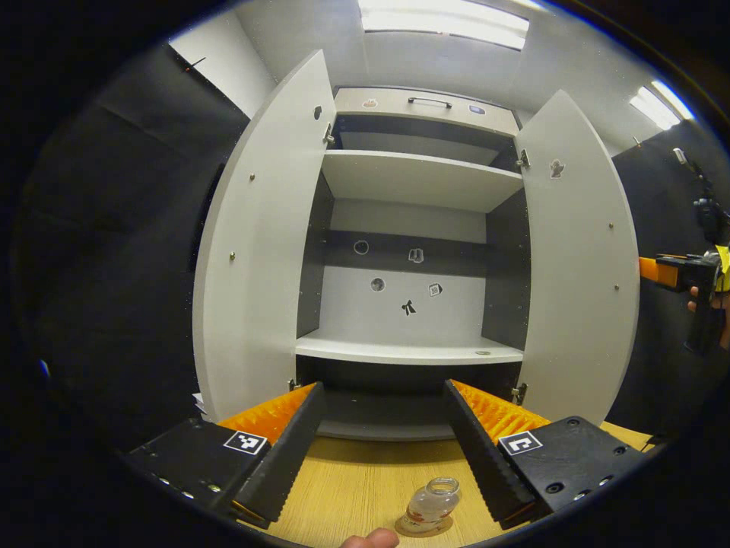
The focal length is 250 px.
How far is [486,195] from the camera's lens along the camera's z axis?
1.772 ft

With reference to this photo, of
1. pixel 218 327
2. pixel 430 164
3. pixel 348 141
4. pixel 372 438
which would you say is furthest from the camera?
pixel 348 141

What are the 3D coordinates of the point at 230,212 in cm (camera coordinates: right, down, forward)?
(-12.3, -6.3, 19.0)

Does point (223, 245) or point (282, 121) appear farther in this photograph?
point (282, 121)

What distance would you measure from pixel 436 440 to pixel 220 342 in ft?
1.65

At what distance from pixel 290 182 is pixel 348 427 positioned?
523 mm

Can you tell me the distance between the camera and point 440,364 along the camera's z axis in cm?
39.6

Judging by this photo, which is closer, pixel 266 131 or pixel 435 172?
pixel 266 131

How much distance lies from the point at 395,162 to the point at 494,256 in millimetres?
382

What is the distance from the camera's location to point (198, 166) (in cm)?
69.5

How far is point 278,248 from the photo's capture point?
1.031 feet

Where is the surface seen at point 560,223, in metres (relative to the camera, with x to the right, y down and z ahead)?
(0.334, -0.102, 0.311)

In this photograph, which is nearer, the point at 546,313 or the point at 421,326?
the point at 546,313

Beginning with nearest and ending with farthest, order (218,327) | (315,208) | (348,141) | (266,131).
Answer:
(218,327) < (266,131) < (315,208) < (348,141)

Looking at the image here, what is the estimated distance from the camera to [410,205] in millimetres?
671

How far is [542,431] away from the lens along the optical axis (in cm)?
5.6

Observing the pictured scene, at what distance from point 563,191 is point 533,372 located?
0.38 metres

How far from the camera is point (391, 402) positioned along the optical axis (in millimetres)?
559

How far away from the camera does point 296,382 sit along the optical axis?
1.279 ft

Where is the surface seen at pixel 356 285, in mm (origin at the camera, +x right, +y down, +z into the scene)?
(-24, 34, 665)

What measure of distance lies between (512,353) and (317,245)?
1.679 ft

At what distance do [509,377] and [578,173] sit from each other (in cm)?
47.9

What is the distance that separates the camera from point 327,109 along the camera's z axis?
39.7cm
